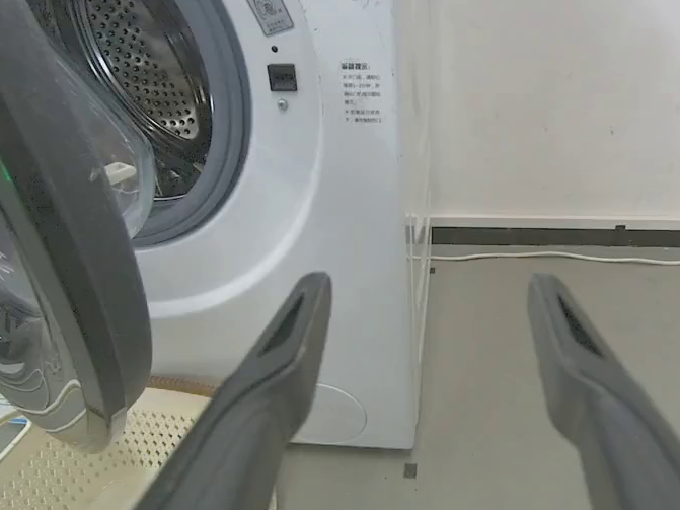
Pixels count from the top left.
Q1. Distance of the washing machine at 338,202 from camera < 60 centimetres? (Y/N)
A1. Y

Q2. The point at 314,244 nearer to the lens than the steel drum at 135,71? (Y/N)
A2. Y

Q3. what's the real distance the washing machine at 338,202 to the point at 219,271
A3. ~16.6 centimetres

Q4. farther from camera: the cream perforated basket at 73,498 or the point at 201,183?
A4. It's the cream perforated basket at 73,498.

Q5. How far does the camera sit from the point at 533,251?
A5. The depth is 100.3 centimetres.

